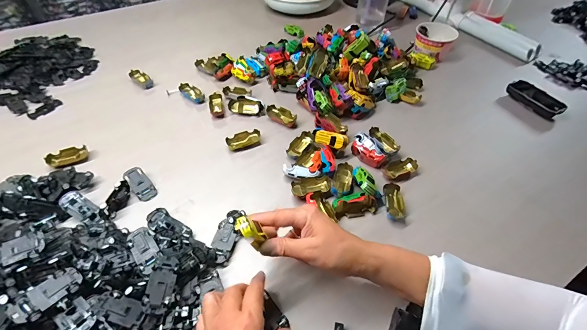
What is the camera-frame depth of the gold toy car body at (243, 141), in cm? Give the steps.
Opposite edges: (226, 144), (260, 135)
Real size parallel to the image plane ≈ 6.7 cm
Apparent size = √((260 − 226)² + (144 − 135)²) = 35 px
Focal length ≈ 300 px
Distance = focal length × real size ÷ apparent size = 300 × 6.7 ÷ 35 = 57.4 cm
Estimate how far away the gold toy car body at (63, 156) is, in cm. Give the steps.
Opposite edges: (45, 163), (88, 151)
Real size parallel to the image plane ≈ 7.9 cm
Apparent size = √((88 − 45)² + (163 − 151)²) = 45 px
Distance = focal length × real size ÷ apparent size = 300 × 7.9 ÷ 45 = 52.7 cm
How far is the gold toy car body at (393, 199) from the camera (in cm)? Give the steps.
Opposite edges: (389, 182), (398, 220)
Real size parallel to the image plane ≈ 6.2 cm
Apparent size = √((398 − 389)² + (220 − 182)²) = 39 px
Distance = focal length × real size ÷ apparent size = 300 × 6.2 ÷ 39 = 47.7 cm
